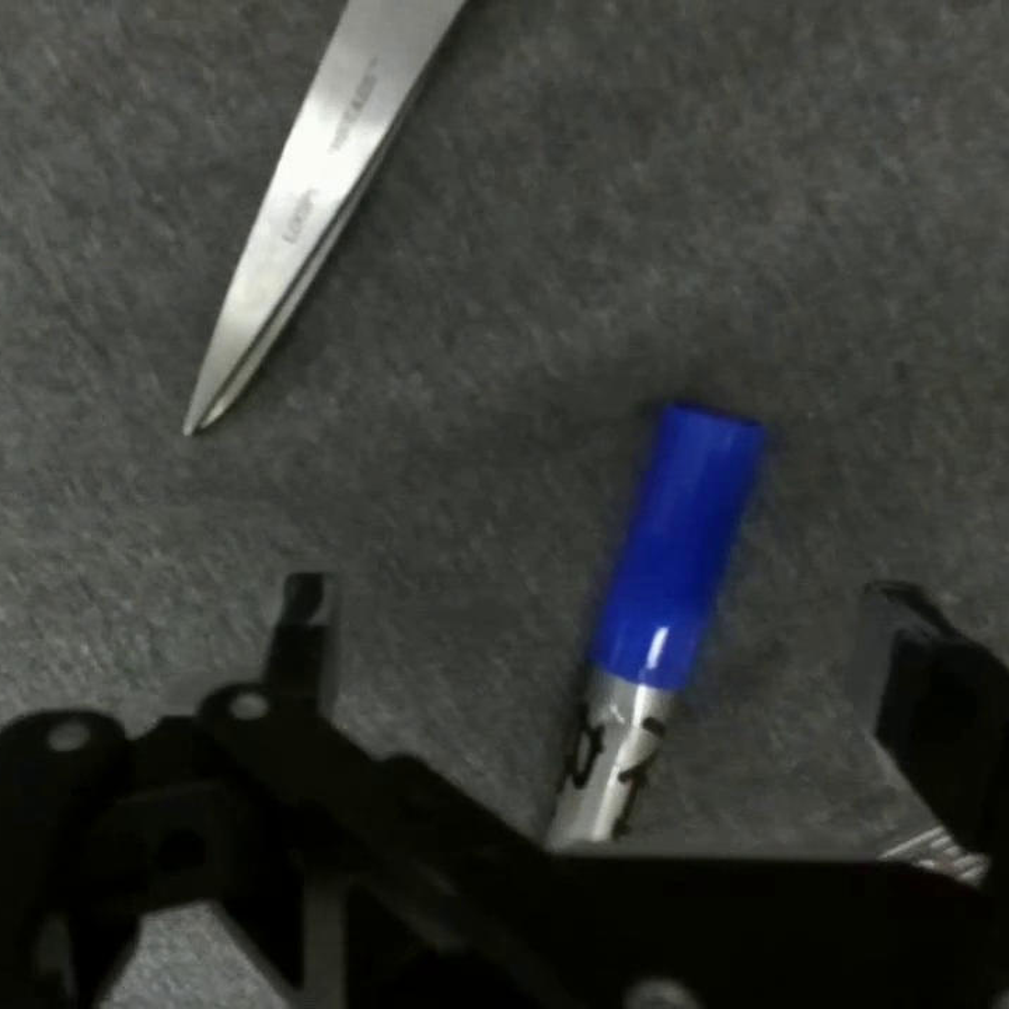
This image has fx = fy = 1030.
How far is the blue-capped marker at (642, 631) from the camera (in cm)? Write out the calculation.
Physical size ≈ 1.7 cm
Opposite edges: (600, 618), (698, 648)
Apparent size = √((698 - 600)² + (648 - 618)²) = 102 px
Distance from the camera = focal length · physical size / apparent size = 1030 · 1.7 / 102 = 17.2 cm
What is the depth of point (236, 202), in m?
0.162
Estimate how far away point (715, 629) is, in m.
0.184
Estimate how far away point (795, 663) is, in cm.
18.6
